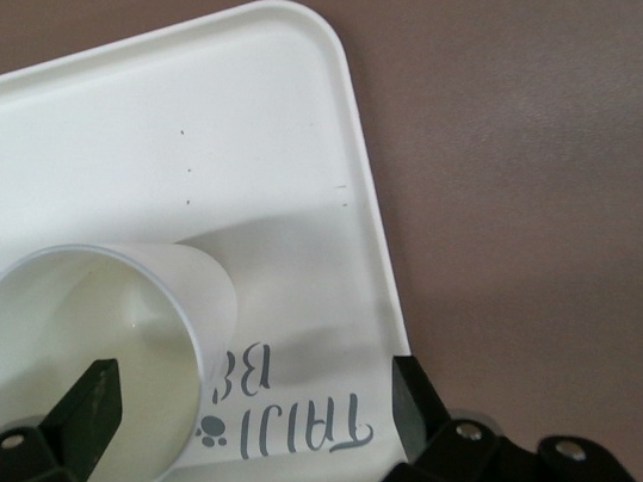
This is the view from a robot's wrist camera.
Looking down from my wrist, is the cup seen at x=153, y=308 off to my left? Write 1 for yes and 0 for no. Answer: 1
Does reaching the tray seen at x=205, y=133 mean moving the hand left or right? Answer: left
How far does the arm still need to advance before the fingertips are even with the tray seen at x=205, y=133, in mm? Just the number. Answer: 61
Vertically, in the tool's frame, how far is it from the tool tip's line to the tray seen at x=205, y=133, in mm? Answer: up by 83
